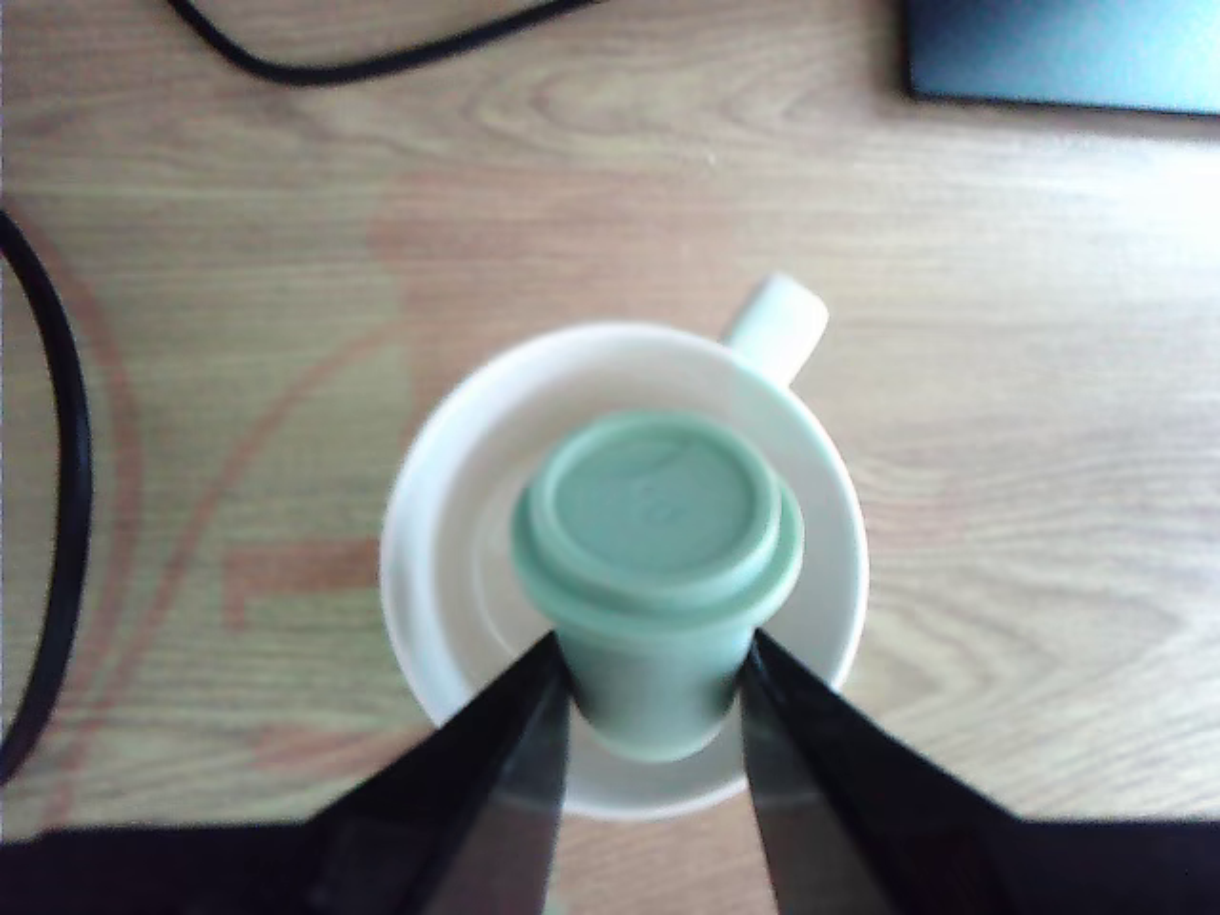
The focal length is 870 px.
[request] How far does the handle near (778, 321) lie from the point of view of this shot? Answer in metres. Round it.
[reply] 0.17 metres
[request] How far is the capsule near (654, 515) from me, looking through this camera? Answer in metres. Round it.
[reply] 0.09 metres
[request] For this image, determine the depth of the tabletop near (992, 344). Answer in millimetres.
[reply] 245 millimetres
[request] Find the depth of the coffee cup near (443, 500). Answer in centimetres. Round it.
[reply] 16 centimetres
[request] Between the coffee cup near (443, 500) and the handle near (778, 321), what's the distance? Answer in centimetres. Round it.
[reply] 7 centimetres
